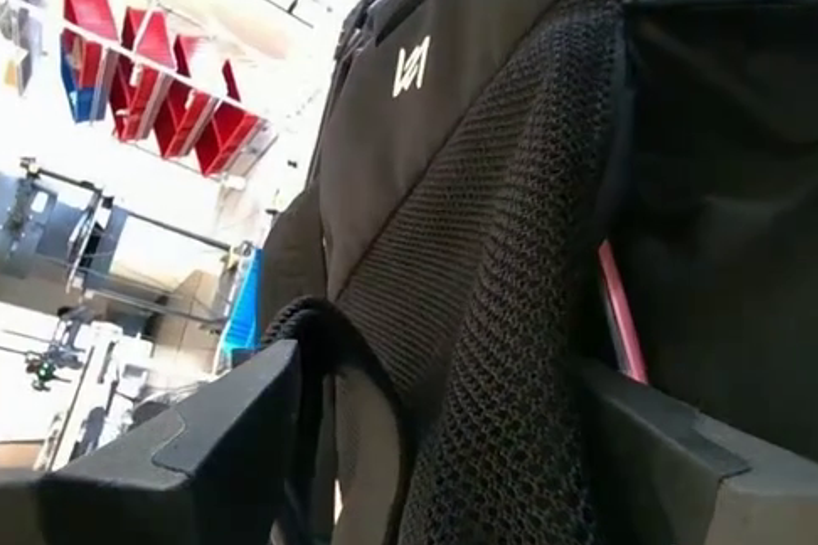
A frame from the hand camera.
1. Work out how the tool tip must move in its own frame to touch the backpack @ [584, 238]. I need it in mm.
right by 27; up by 29; back by 5
